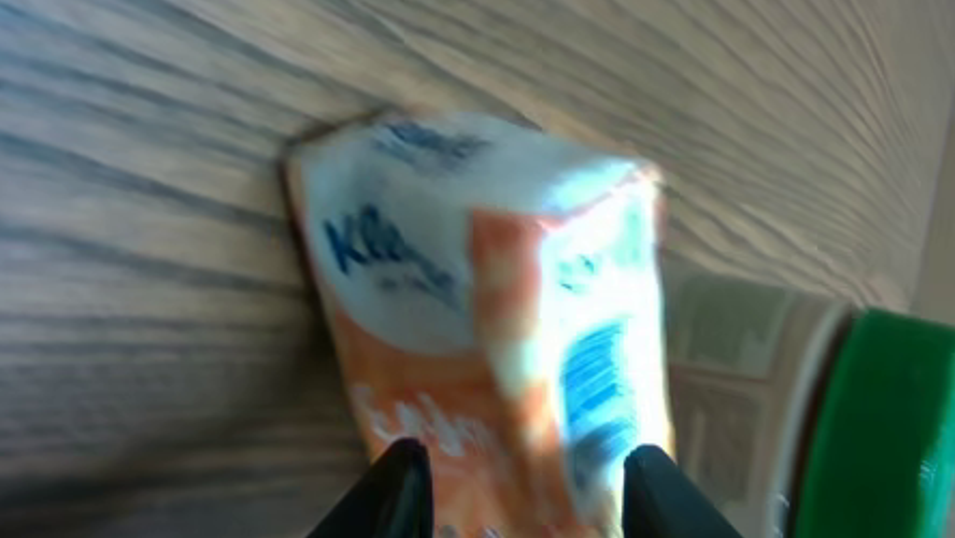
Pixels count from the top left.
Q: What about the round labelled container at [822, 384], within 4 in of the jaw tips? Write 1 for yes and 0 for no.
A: 1
